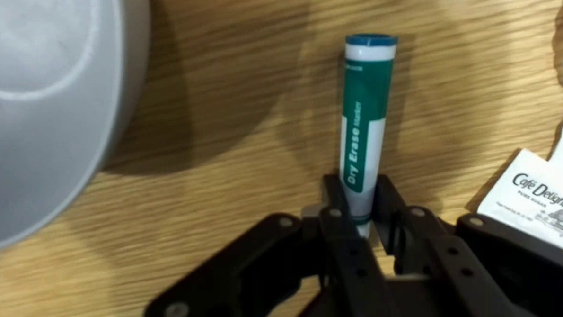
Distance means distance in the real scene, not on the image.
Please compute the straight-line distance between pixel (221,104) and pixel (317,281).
11.5 cm
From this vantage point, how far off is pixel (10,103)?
15.7 cm
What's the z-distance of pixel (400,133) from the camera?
16.4 cm
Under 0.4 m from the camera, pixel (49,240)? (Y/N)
Y
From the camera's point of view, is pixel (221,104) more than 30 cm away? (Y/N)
N
